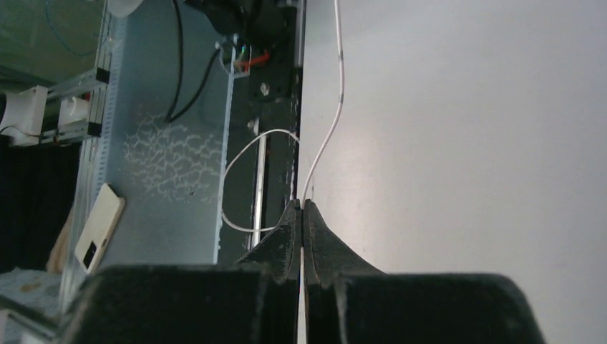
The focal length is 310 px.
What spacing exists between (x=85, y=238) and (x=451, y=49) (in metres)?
0.710

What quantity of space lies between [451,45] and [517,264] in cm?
22.1

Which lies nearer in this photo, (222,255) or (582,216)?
(582,216)

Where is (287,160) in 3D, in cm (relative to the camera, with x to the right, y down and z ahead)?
(-2.4, -1.5, 40.2)

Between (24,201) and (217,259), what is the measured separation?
0.703 m

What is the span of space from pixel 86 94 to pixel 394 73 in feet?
2.445

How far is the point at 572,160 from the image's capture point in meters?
0.255

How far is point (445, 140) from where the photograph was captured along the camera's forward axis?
0.309 meters

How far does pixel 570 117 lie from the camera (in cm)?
26.0

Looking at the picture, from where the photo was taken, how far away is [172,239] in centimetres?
49.2

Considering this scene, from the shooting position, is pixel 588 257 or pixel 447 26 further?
pixel 447 26

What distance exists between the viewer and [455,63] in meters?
0.314

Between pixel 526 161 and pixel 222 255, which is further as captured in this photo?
pixel 222 255

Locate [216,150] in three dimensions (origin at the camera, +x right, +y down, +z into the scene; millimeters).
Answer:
(-136, -32, 469)

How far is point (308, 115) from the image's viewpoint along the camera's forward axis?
15.67 inches

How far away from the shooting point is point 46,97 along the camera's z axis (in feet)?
2.626

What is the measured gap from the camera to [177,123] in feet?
1.741
